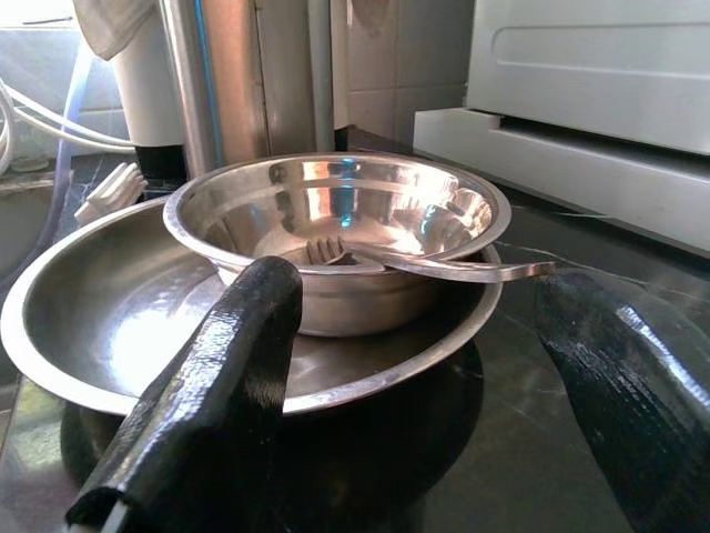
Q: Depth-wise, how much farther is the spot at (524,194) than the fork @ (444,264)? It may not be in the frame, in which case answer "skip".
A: 25.4 centimetres.
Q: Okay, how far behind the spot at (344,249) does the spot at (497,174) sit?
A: 23.6 centimetres.
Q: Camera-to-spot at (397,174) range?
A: 23.7 centimetres.
